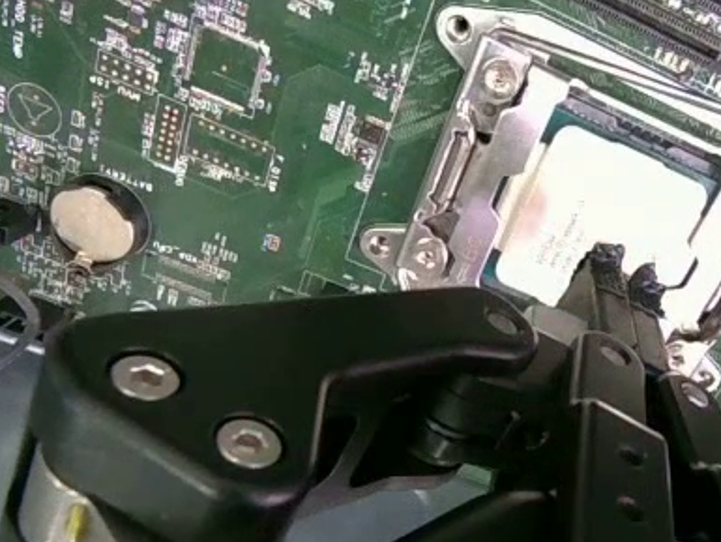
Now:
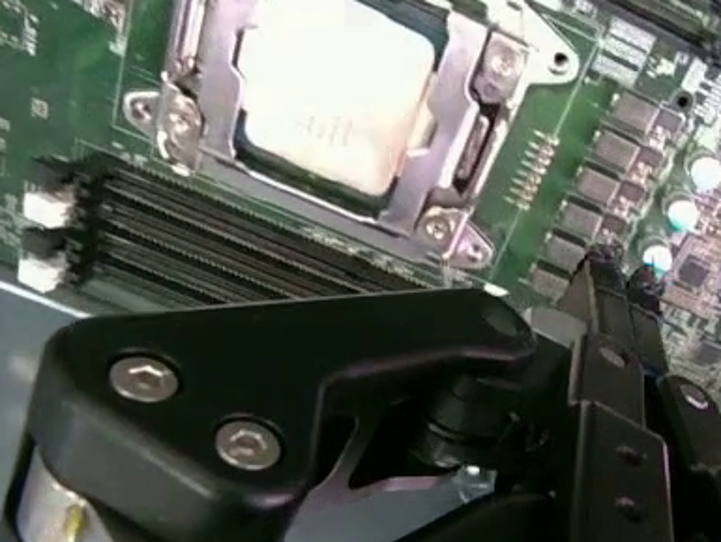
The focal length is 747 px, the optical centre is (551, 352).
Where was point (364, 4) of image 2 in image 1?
[641, 152]
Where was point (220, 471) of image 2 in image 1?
on the gripper
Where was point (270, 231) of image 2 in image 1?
hidden
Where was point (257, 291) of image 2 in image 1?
hidden
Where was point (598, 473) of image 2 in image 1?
on the gripper
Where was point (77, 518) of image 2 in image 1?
on the gripper
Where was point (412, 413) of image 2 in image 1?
on the gripper
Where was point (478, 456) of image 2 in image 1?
on the gripper
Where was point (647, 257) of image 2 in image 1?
out of view
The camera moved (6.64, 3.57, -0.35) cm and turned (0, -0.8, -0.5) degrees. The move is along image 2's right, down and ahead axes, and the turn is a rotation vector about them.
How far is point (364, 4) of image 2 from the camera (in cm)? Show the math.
Same point in image 1: (641, 152)
Lens distortion: small
Corrected for the turn = (641, 152) rotated by (0, 0.8, 0.5) degrees = (653, 152)
Shift in x = 653 − 364 = 289 px
Pixels from centre = 653 − 551 = 102 px
Depth = (focal length × move right − pixels from centre × move ahead) / shift = (747 × 6.64 − 102 × (-0.35)) / 289 = (4960.08 − (-35.7)) / 289 = 4995.78 / 289 = 17.3 cm
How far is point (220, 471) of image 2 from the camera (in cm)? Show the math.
Same point in image 1: it moves with the camera, so can't triangulate
Depth by eye ≈ 6.6 cm
